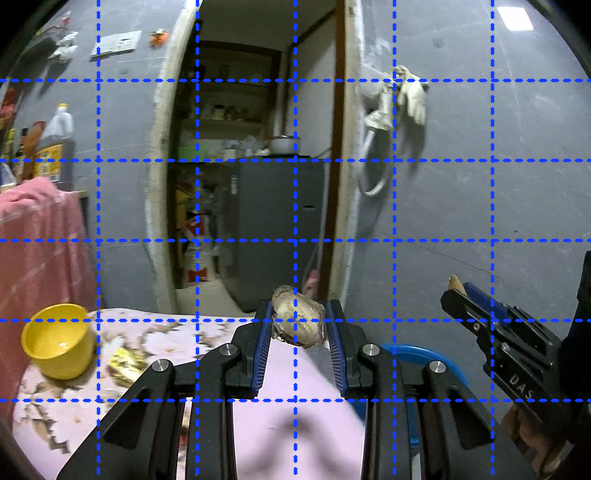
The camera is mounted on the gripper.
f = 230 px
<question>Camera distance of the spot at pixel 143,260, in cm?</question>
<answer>Roughly 58.1 centimeters from the viewpoint.</answer>
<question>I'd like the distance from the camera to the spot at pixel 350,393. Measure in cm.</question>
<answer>Its depth is about 6.5 centimeters.</answer>
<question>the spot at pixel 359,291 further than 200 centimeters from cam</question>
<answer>No.</answer>
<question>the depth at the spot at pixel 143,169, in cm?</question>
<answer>Depth: 51.3 centimeters.</answer>
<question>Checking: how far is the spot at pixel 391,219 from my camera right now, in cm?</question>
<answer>The camera is 83.5 centimeters from the spot at pixel 391,219.</answer>
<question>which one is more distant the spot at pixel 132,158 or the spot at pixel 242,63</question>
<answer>That would be the spot at pixel 242,63.</answer>
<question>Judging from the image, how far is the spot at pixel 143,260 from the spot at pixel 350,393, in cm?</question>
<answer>Best guess: 71.1 centimeters.</answer>
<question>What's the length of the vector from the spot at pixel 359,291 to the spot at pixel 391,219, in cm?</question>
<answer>About 38.0 centimeters.</answer>
